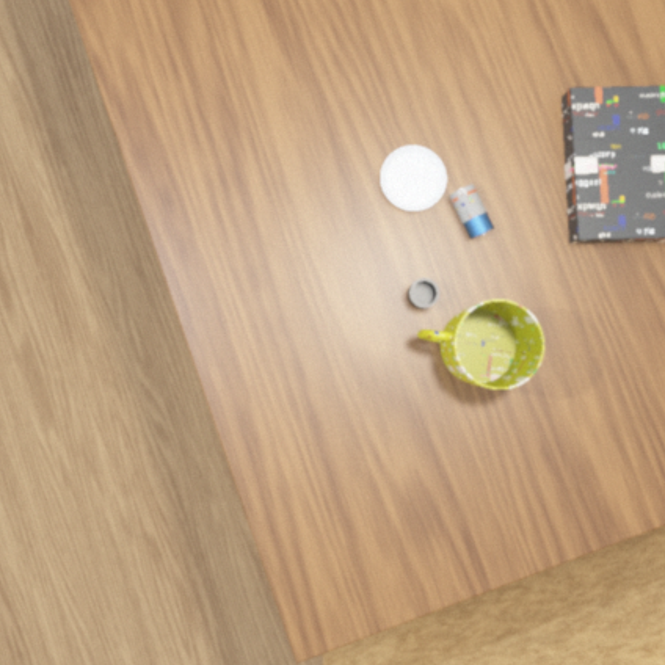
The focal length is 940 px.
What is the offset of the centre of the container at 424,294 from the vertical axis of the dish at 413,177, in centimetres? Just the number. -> 14.6
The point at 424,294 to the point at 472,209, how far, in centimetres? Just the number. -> 12.0
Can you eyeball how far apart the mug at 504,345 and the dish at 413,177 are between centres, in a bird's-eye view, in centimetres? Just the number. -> 22.3
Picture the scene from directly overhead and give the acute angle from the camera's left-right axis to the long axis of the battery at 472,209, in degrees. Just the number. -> 65
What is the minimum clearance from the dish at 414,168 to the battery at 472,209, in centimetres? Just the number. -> 0.9
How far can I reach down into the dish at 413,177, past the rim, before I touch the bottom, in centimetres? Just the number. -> 1.0
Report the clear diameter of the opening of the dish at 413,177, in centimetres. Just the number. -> 7.9
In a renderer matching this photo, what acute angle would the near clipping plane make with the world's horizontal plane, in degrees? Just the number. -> 2
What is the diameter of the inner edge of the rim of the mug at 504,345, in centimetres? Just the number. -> 9.6
